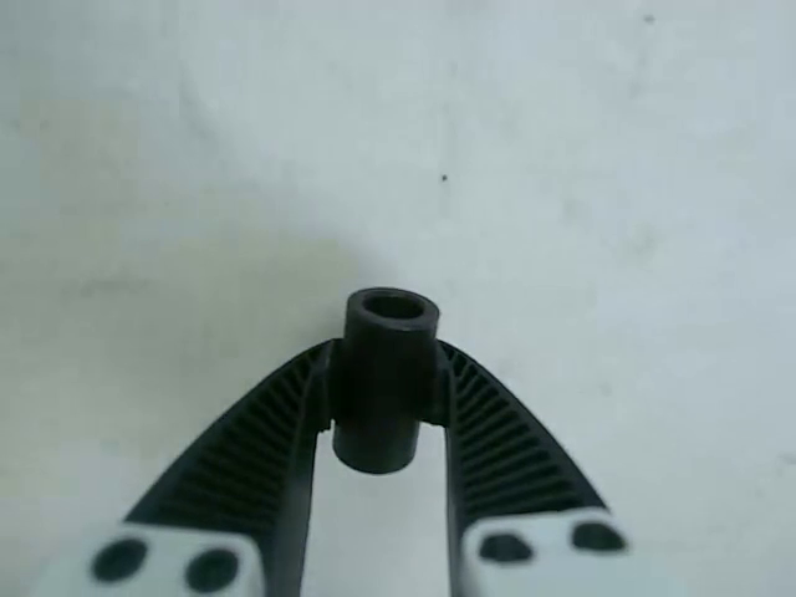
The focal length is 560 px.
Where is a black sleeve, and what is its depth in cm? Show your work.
Pixel: (388, 374)
Edge pixels: (372, 472), (405, 290)
Size in the image = √((405 − 372)² + (472 − 290)²) = 185 px
True size ≈ 4.1 cm
Distance = focal length × true size / size in the image = 560 × 4.1 / 185 = 12.4 cm
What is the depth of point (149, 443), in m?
0.15
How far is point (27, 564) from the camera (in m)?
0.16
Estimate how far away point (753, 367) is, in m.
0.14
